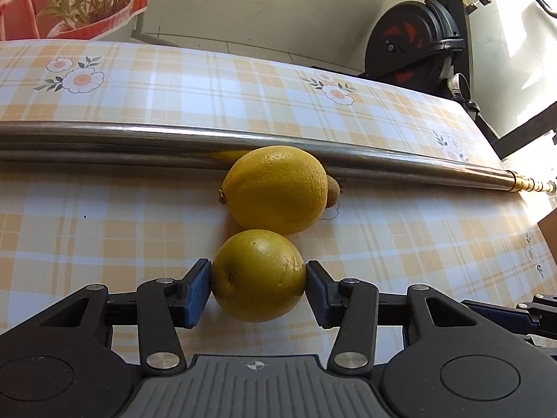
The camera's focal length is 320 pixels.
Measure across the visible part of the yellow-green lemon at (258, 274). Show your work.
Physical span ≈ 4.3 cm
Edges: (258, 229), (258, 322)
Span in the image = 322 − 229 = 93 px
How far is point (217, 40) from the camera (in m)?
1.24
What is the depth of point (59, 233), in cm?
16.0
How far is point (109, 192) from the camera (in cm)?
18.6
